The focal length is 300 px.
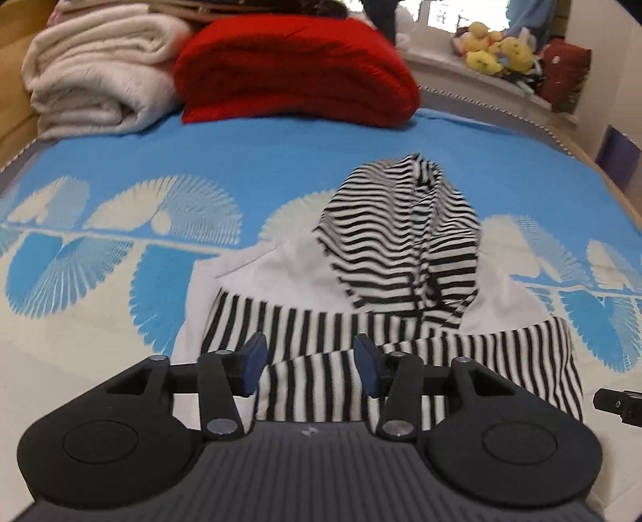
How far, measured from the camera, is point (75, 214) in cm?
42.7

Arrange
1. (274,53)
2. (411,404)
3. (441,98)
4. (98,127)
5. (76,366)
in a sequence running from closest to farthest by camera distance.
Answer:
(411,404) < (76,366) < (274,53) < (98,127) < (441,98)

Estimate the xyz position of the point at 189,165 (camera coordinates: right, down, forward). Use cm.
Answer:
(-24.3, -20.2, 52.3)

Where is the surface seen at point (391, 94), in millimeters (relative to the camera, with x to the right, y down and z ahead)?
(178, -399, 584)

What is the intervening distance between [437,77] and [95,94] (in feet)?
3.866

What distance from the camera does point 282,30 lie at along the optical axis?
1.638 feet

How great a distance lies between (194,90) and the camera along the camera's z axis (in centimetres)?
59.3

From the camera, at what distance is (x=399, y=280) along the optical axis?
1.100ft

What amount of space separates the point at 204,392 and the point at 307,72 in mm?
667

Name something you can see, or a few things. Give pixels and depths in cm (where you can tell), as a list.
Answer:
- bright window (445, 15)
- pale ledge (453, 66): 88.2 cm
- folded cream blanket (96, 76): 49.2 cm
- folded red blanket (293, 72): 55.5 cm

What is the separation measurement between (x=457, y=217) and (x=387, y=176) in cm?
14.4

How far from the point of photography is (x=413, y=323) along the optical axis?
1.012ft

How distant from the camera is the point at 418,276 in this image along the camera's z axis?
33.8 cm

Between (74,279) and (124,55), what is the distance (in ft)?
1.993

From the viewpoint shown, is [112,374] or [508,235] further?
[508,235]

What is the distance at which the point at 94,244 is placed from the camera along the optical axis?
38.3cm

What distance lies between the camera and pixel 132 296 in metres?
0.330

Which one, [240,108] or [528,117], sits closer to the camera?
[240,108]
